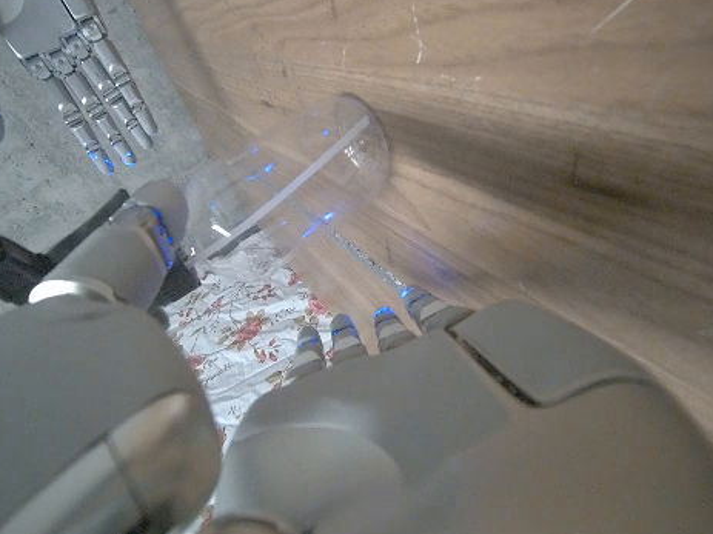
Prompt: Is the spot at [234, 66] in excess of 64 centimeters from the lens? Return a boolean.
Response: false

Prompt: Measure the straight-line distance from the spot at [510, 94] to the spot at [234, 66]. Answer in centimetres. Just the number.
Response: 32.0

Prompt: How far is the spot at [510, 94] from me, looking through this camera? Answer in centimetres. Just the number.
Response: 12.2

